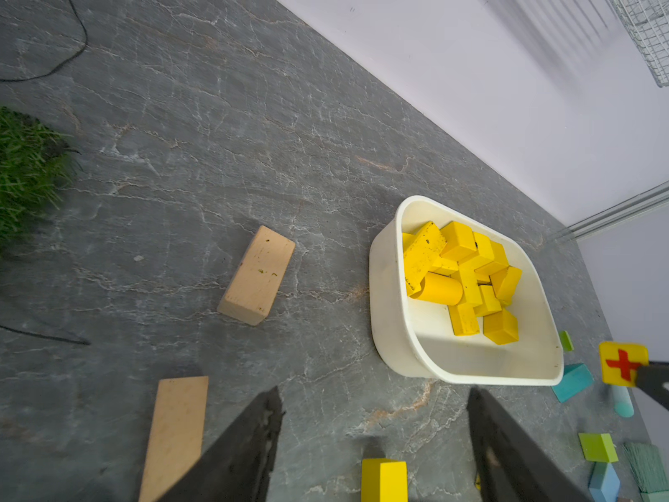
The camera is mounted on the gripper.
Could a small rightward step, from the camera's view, help line the gripper up with the red cross? Answer in JSON. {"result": "yes"}
Spin the picture a full turn in its own plane. Which side of the red cross is the yellow block at column 384, row 480 on then, left or right? Answer in JSON. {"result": "left"}
If pixel size alone were used to judge real size, would that method overestimate or underestimate the red cross relative to the yellow cube at column 460, row 246? Answer in JSON. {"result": "overestimate"}
If the camera may only move in a straight line, which of the yellow block at column 384, row 480 or the yellow cube at column 460, row 246 is the shorter trip to bump? Answer in JSON. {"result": "the yellow block"}
